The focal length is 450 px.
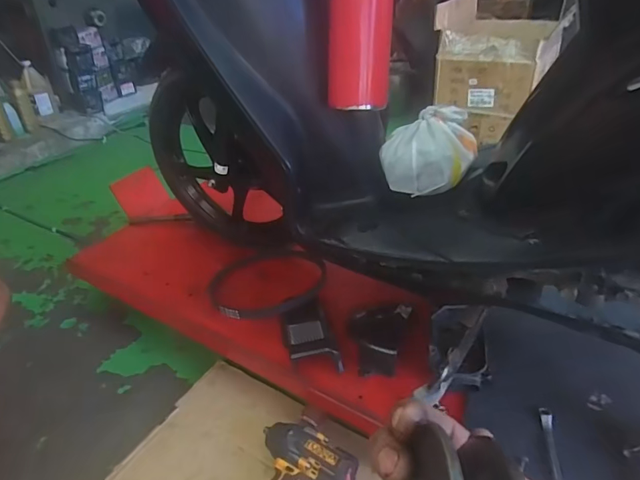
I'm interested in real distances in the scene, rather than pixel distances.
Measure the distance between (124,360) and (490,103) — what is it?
179.1 cm

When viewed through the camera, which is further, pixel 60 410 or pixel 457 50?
pixel 457 50

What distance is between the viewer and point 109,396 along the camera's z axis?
94.9cm

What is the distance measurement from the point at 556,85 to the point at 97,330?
1.116 m

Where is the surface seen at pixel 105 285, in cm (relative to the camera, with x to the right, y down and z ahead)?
(-53.6, 11.4, 107.5)

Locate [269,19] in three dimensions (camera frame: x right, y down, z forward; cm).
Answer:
(-7.9, -34.5, 69.5)

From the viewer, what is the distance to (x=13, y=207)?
1.797m

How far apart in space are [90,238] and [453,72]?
168.6 cm

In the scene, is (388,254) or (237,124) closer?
(388,254)

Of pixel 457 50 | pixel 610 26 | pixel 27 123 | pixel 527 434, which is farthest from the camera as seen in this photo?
pixel 27 123

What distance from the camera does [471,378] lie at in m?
0.758

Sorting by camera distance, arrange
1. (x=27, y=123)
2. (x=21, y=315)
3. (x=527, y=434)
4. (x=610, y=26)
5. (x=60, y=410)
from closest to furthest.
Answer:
(x=610, y=26) < (x=527, y=434) < (x=60, y=410) < (x=21, y=315) < (x=27, y=123)

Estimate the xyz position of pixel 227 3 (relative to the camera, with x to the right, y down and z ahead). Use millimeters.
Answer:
(-143, -362, 673)

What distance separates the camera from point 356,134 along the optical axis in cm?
80.7

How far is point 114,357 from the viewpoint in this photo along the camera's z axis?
105.1cm

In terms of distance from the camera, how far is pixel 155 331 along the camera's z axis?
1.136m

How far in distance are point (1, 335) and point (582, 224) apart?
134.1cm

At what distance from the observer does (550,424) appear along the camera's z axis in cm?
71.0

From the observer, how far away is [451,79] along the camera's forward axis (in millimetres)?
2084

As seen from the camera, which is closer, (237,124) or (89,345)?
(237,124)

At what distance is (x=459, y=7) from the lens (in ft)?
7.245

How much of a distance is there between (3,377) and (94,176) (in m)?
1.466

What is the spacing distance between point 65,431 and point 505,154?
964 millimetres
